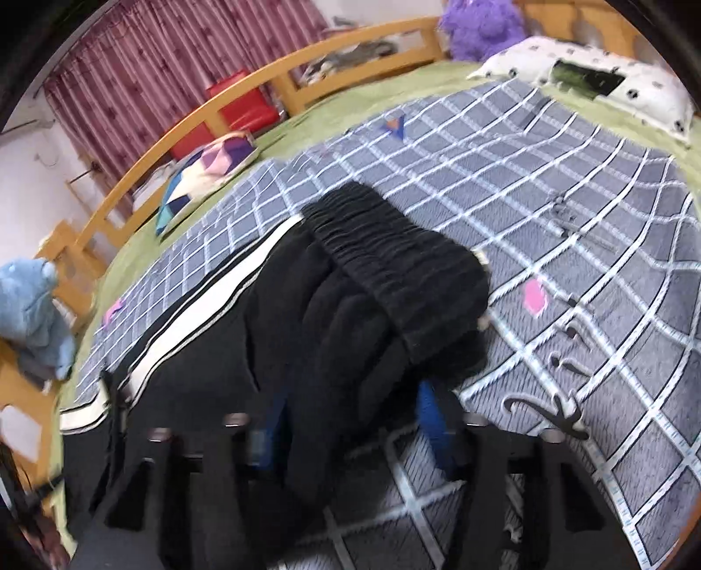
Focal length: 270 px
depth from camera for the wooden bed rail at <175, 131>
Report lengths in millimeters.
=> 654 mm
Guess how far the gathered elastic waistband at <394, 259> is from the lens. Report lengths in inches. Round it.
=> 5 in
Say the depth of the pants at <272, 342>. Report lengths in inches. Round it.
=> 6 in
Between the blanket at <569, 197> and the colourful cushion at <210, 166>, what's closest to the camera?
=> the blanket
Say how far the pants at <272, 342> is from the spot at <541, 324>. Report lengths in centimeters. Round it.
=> 15 cm
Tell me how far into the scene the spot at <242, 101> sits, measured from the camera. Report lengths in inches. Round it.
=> 57 in
